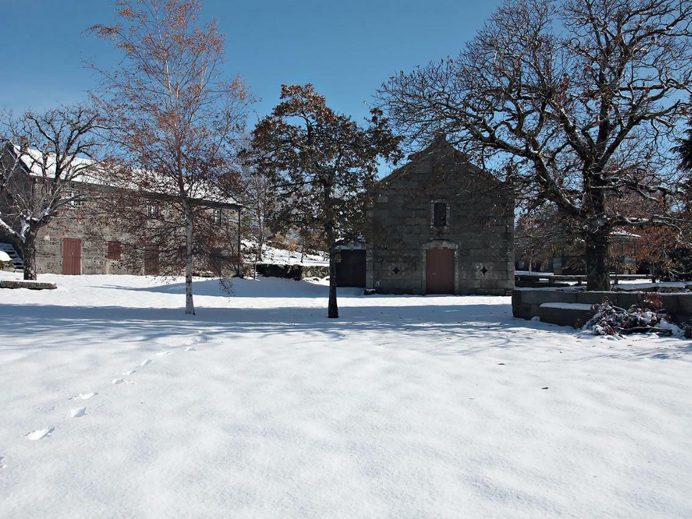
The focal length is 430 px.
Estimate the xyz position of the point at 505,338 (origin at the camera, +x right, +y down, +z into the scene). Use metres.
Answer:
(2.88, 1.43, 7.87)

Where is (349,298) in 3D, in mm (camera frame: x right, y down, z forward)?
(152, 1710, 18930)

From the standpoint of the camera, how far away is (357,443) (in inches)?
121

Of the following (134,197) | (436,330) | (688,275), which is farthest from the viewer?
(688,275)

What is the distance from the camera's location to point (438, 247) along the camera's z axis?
2065 centimetres

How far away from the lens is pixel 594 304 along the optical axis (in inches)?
361

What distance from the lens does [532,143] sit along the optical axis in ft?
34.5

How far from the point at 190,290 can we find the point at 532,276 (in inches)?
806

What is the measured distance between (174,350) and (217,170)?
20.8 feet

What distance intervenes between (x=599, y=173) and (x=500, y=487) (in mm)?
9649

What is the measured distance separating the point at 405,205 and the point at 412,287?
12.8 ft

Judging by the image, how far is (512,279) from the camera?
20.7 metres

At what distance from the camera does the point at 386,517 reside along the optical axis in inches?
86.7

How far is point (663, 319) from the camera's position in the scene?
8.17 meters

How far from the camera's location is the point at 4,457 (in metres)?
2.73

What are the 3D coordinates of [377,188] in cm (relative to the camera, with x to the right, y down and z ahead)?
(92, -206, 1259)

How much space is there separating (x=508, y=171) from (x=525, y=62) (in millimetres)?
2600

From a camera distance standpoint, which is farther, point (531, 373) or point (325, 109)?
point (325, 109)

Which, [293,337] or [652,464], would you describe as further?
[293,337]

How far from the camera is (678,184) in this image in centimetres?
1054

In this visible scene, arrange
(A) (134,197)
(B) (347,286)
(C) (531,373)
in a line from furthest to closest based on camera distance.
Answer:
(B) (347,286), (A) (134,197), (C) (531,373)

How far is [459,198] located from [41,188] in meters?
20.3

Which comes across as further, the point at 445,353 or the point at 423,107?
the point at 423,107
